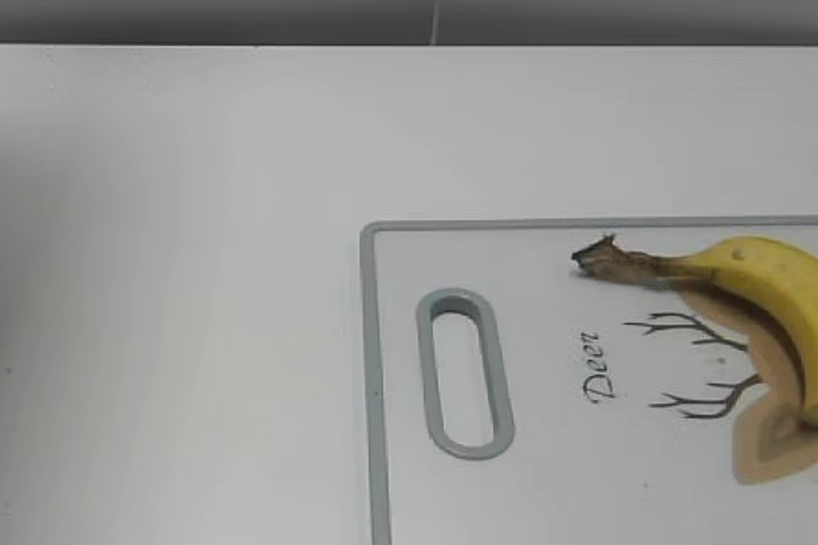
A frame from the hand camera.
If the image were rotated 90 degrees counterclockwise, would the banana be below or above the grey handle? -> above
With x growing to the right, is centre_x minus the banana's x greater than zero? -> no
